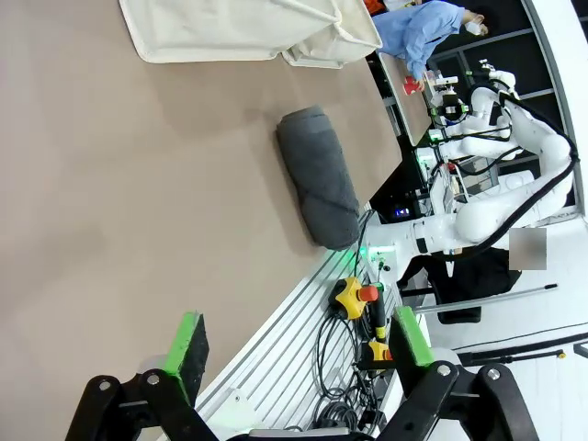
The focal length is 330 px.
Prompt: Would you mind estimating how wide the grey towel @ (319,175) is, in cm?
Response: 7.9 cm

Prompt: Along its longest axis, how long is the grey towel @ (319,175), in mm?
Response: 202 mm

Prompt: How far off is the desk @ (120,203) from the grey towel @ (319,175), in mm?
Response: 264 mm

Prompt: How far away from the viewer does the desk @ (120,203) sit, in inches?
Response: 10.3 in

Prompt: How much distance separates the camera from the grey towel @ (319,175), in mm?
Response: 444 mm

